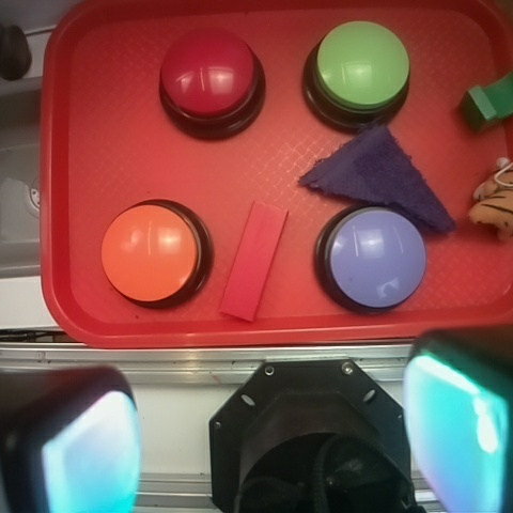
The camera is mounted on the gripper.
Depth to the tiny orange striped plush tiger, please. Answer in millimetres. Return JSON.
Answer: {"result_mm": 251}
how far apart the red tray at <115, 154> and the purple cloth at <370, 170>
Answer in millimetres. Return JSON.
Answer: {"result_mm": 211}
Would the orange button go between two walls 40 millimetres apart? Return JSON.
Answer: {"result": false}
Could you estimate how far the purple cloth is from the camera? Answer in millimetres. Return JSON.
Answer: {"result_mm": 277}
